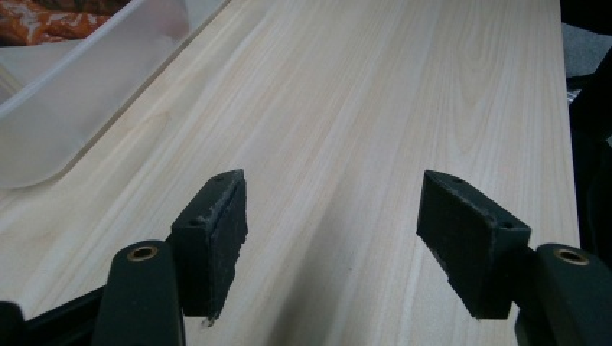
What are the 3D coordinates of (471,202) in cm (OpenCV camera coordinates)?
(4.1, 0.7, 7.8)

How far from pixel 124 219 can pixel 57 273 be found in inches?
1.26

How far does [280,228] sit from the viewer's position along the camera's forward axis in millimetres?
151

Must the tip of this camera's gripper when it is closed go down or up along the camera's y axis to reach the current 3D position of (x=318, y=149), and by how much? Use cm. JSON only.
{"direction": "up", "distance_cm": 2.1}

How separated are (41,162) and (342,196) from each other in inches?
5.43

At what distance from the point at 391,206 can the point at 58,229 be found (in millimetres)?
158

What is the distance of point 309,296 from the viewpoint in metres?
0.137

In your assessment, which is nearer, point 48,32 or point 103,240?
point 103,240

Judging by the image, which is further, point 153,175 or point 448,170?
point 448,170

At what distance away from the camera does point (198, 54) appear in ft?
0.673

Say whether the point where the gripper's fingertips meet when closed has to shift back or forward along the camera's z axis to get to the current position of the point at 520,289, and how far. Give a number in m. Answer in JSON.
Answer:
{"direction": "back", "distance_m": 0.045}

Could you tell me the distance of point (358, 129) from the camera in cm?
18.8

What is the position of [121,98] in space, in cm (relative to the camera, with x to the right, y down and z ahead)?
(-9.9, -4.0, 16.7)

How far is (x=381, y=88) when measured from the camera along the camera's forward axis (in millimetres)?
208

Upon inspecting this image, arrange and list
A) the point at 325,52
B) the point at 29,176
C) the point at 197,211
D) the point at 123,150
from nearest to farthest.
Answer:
the point at 197,211
the point at 29,176
the point at 123,150
the point at 325,52

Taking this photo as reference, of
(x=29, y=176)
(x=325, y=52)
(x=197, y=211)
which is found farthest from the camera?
(x=325, y=52)

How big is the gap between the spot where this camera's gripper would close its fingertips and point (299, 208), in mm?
47

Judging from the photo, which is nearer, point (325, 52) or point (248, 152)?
point (248, 152)

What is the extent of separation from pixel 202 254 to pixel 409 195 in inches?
5.02

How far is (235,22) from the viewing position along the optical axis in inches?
8.89

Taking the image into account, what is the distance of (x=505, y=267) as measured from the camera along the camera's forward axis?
0.069 metres

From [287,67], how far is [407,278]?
0.148 metres

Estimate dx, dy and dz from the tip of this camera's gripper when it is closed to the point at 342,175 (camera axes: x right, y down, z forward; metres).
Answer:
(0.010, -0.006, 0.057)

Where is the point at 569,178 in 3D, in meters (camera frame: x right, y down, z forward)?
(0.159, 0.003, 0.187)

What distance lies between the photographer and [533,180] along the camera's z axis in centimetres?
18.3

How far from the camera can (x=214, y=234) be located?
69mm

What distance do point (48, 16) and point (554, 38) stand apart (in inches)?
14.35
